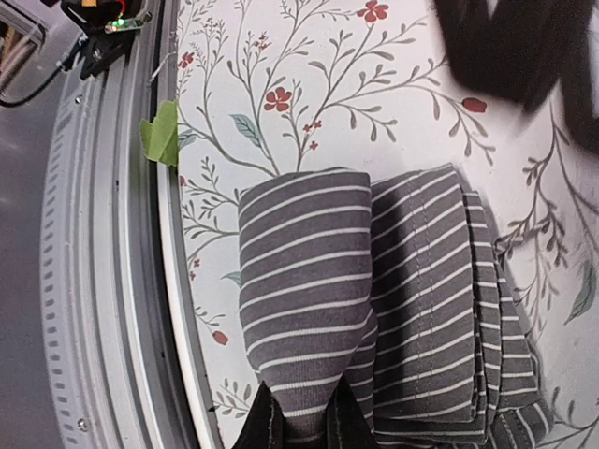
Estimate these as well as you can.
pixel (44, 200) camera distance (m): 0.23
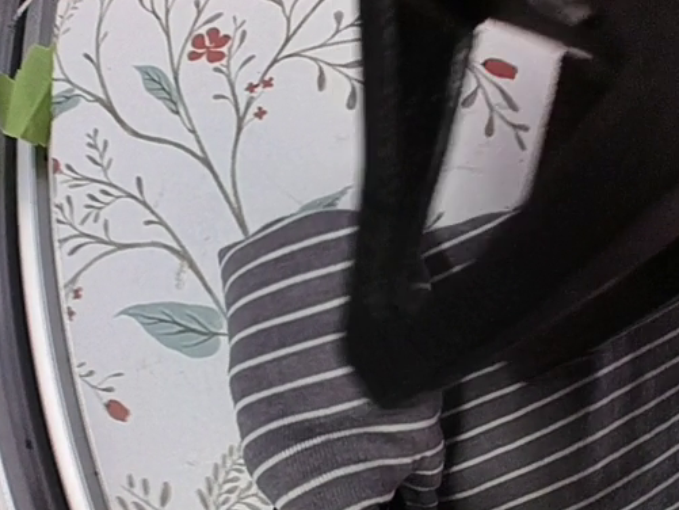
pixel (549, 223) camera distance (m): 0.04
